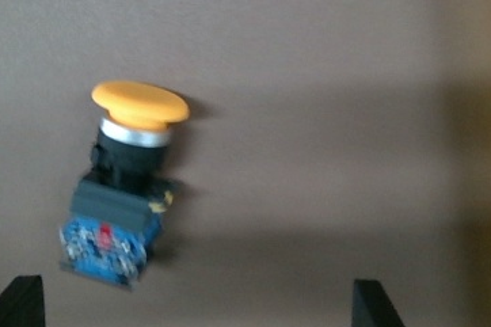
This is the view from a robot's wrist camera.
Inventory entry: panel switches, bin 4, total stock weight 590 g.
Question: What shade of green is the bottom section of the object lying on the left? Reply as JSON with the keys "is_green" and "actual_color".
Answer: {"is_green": false, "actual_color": "blue"}

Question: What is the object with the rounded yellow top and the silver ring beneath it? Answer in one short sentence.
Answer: It is a push button with a mushroom-shaped head.

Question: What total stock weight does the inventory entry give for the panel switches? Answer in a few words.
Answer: 590 g

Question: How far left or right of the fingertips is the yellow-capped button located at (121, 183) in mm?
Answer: 36 left

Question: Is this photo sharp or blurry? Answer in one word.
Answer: Blurry

